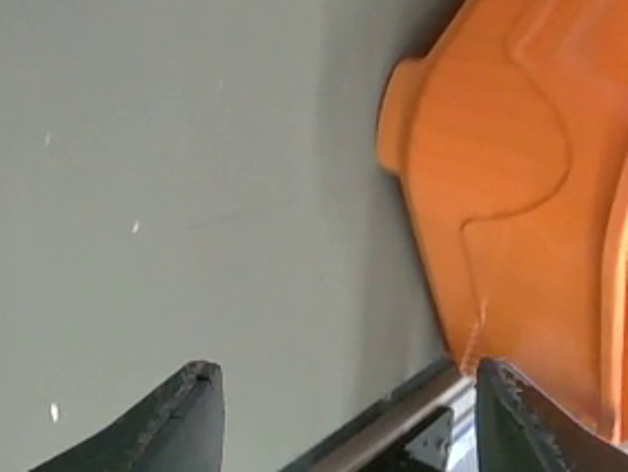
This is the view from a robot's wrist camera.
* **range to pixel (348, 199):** 54.0 cm.
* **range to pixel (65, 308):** 37.7 cm.
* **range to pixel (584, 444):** 10.1 cm.
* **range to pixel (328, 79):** 49.2 cm.
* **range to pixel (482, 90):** 50.5 cm.
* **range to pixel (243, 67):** 43.1 cm.
